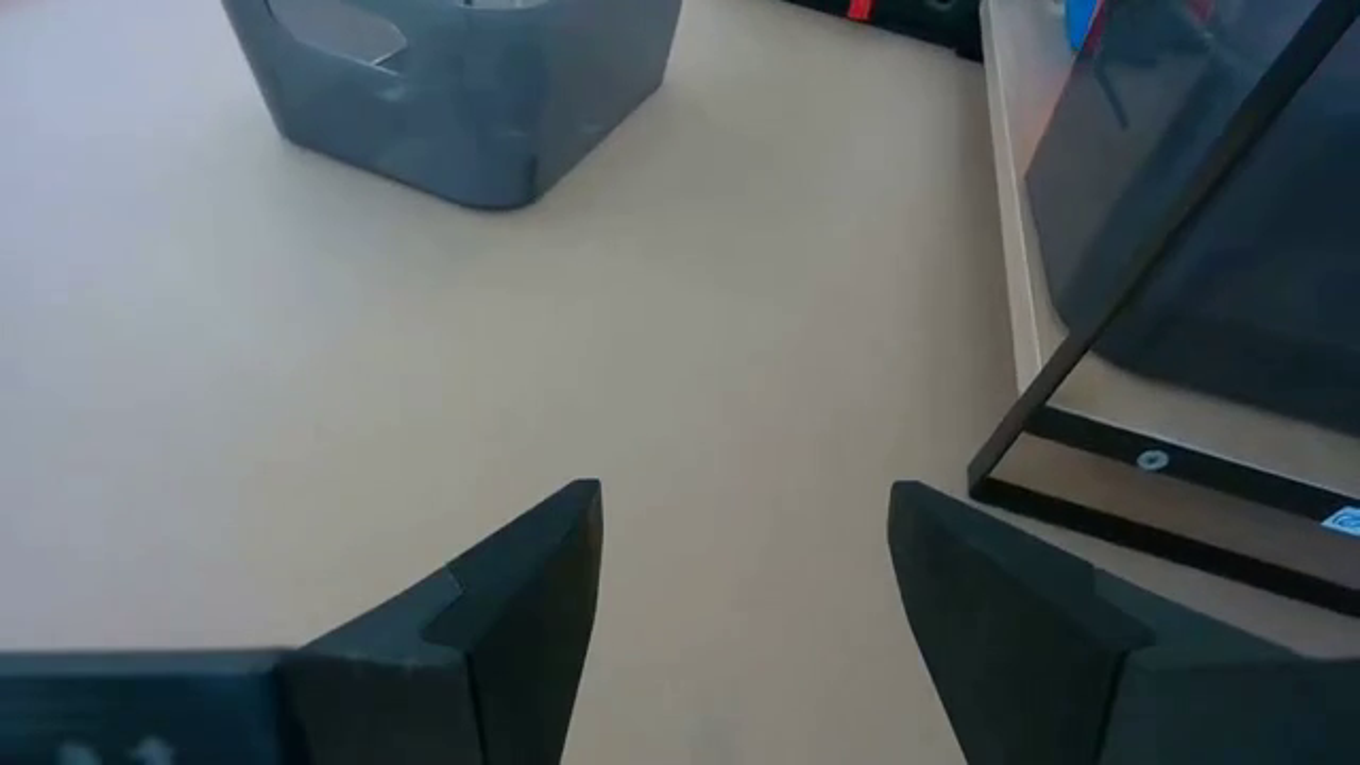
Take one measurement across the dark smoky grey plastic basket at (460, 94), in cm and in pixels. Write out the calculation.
Physical size ≈ 16.5 cm
Edge pixels: (266, 104), (640, 104)
Size in pixels = 640 - 266 = 374 px
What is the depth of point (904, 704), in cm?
17.4
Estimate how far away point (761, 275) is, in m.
0.28
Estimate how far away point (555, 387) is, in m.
0.22
